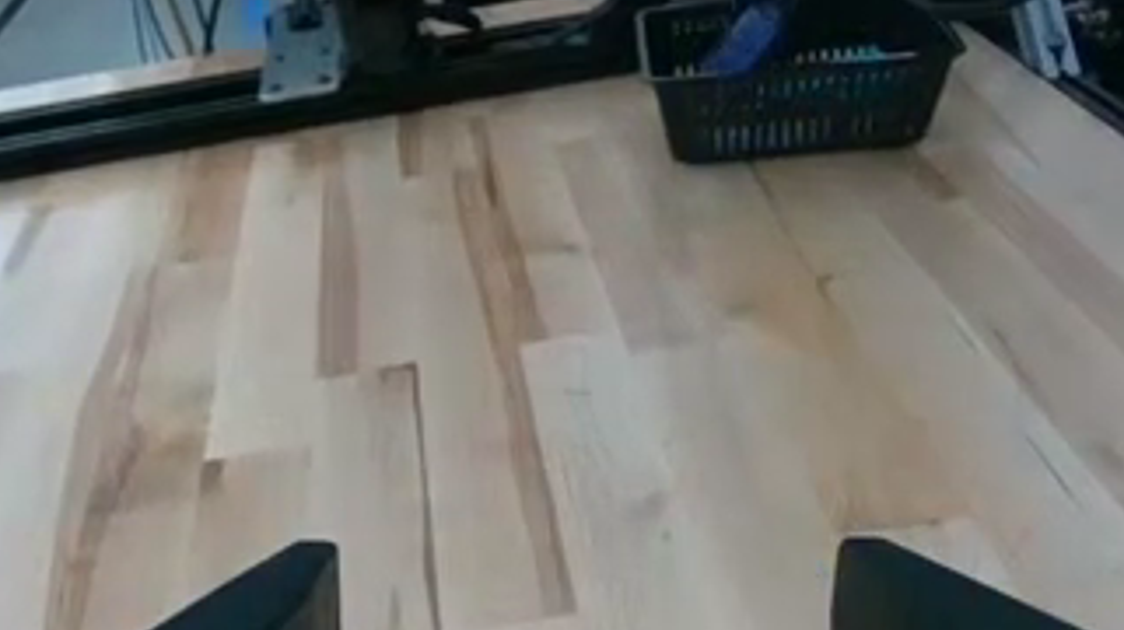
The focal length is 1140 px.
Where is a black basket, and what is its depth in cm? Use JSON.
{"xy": [849, 96], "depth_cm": 56.3}
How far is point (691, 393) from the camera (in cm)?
43.8
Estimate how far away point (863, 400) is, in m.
0.42
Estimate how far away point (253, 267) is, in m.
0.57
